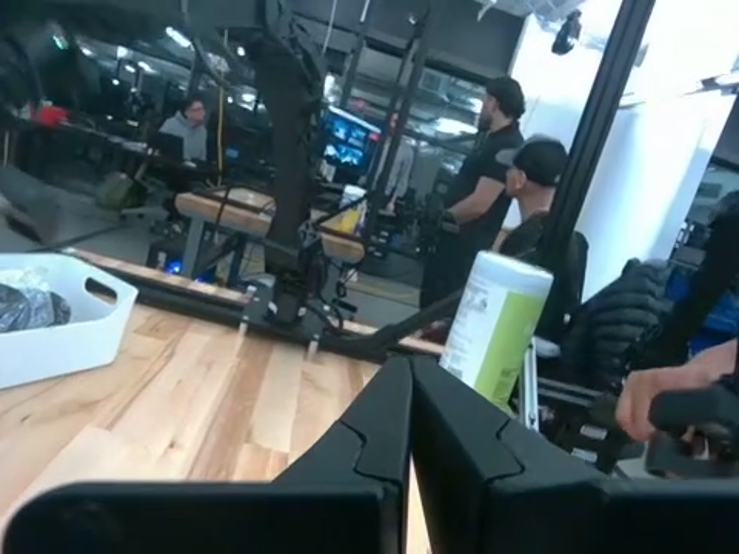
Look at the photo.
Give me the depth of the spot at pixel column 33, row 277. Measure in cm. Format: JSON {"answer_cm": 52.2}
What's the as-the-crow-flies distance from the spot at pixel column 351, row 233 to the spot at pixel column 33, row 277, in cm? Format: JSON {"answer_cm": 180.2}
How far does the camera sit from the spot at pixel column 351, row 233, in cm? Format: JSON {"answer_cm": 229.2}
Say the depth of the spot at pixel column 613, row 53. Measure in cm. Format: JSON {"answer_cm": 69.3}
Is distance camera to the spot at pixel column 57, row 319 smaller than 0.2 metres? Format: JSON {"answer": false}
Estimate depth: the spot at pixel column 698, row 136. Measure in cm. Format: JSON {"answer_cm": 344.3}
